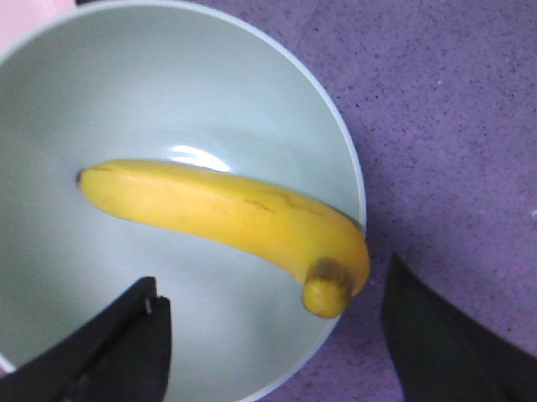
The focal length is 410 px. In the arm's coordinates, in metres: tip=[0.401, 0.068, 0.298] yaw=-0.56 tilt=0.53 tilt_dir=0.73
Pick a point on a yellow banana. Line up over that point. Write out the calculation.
Yellow banana: at (265, 219)
Where the gripper would land: (237, 277)
Offset right in the image: about 0.011 m
Offset up in the image: about 0.032 m
Image right, in the arm's axes = (cos(yaw), sin(yaw)) = (cos(-0.56), sin(-0.56)) = (0.847, -0.531)
Image up, in the arm's axes = (-sin(yaw), cos(yaw)) = (0.531, 0.847)
Move = offset right * image right + offset up * image up = 0.011 * (0.847, -0.531) + 0.032 * (0.531, 0.847) = (0.026, 0.021) m
Target = tip + move = (0.401, 0.068) + (0.026, 0.021) = (0.427, 0.089) m
Distance to move = sqrt(0.026^2 + 0.021^2) = 0.033 m
Lined up to begin with (within 0.02 m)? 0.033 >= 0.02, so no
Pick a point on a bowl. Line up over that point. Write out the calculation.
Bowl: at (161, 79)
Where the gripper would land: (237, 277)
Offset right in the image: about -0.046 m
Offset up in the image: about 0.118 m
Image right, in the arm's axes = (cos(yaw), sin(yaw)) = (cos(-0.56), sin(-0.56)) = (0.847, -0.531)
Image up, in the arm's axes = (-sin(yaw), cos(yaw)) = (0.531, 0.847)
Move = offset right * image right + offset up * image up = -0.046 * (0.847, -0.531) + 0.118 * (0.531, 0.847) = (0.024, 0.124) m
Target = tip + move = (0.401, 0.068) + (0.024, 0.124) = (0.425, 0.192) m
Distance to move = sqrt(0.024^2 + 0.124^2) = 0.126 m
Lined up to begin with (within 0.02 m)? 0.126 >= 0.02, so no
